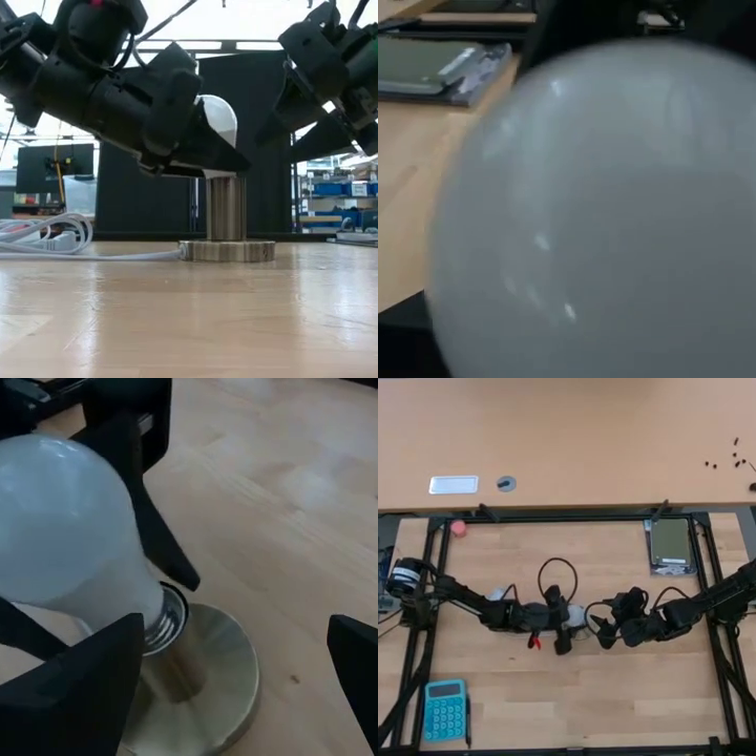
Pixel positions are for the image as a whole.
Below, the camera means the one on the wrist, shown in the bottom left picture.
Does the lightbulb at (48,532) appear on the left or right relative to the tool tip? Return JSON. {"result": "left"}
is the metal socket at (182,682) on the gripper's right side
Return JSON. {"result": false}
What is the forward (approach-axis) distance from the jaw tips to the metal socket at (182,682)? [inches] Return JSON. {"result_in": 1.9}
